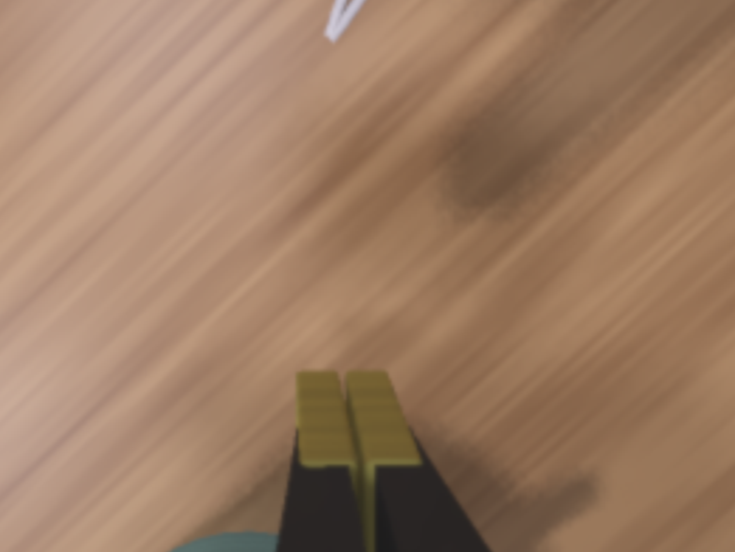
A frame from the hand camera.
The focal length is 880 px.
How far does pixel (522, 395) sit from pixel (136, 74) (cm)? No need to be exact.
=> I'd say 14 cm.
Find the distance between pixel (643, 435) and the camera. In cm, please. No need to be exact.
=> The camera is 26 cm from pixel (643, 435).
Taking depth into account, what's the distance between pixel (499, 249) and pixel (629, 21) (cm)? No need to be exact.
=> About 7 cm apart.
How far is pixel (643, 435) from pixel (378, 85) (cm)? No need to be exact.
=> Straight line: 12 cm.
